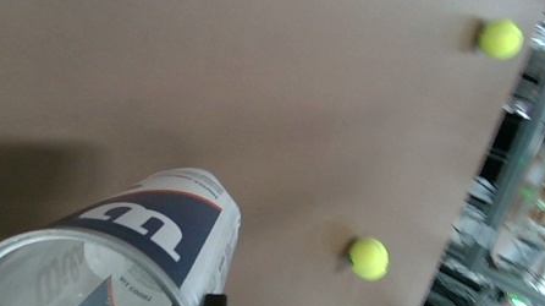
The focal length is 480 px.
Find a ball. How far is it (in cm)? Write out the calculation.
Location: (367, 253)
Edge pixels: (367, 238), (367, 279)
Size in the image = 279 - 238 = 41 px
Real size ≈ 6.9 cm
Distance from the camera = focal length · real size / size in the image = 480 · 6.9 / 41 = 80.8 cm
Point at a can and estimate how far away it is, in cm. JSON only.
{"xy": [84, 284], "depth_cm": 20.6}
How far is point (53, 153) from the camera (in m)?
0.346
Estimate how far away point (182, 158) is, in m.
0.443
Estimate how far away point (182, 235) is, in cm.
16.3
